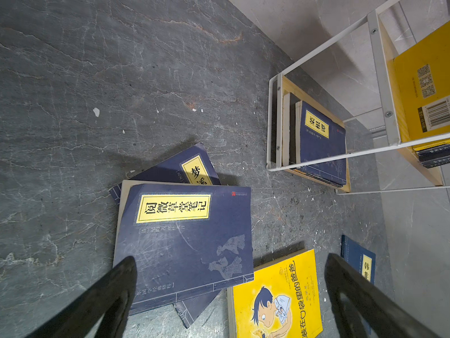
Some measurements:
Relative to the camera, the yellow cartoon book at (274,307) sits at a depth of 303 millimeters.
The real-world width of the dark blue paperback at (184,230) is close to 176 millimeters.
